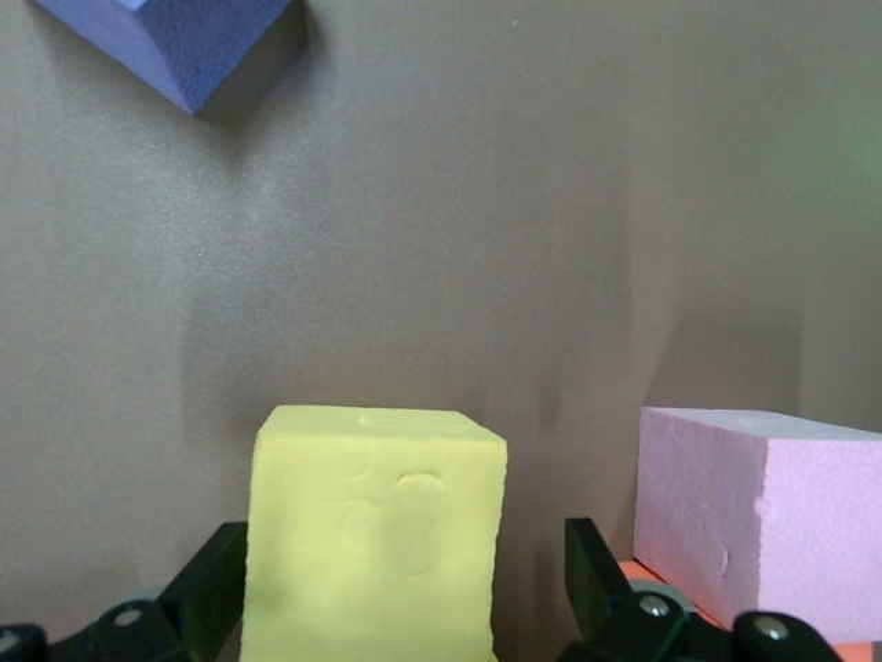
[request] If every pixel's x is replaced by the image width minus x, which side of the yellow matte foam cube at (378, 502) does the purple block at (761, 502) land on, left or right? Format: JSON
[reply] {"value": "left"}
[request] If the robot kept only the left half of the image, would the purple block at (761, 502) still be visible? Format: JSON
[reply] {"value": "no"}
